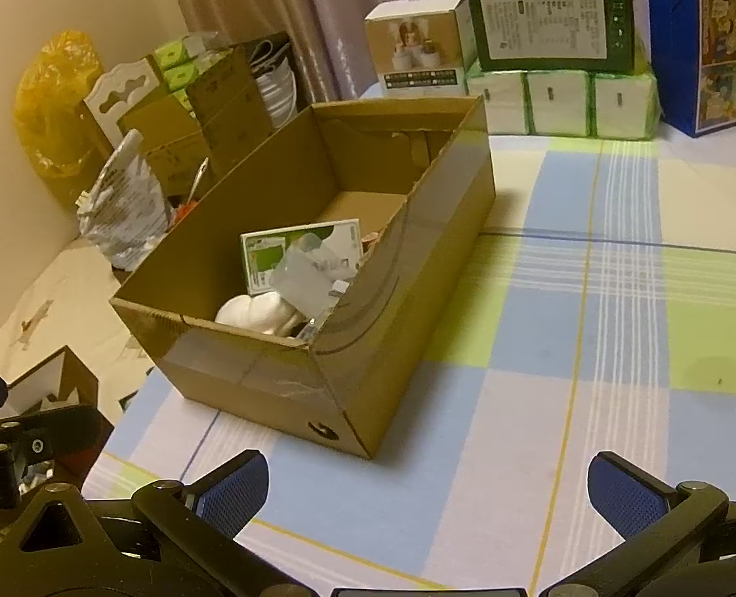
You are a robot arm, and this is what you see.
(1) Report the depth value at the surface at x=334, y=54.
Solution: 1.70 metres.
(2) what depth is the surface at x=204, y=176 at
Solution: 1.30 metres.
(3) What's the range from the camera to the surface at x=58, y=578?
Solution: 0.05 metres.
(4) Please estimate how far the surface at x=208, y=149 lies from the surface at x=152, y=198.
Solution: 0.20 metres.
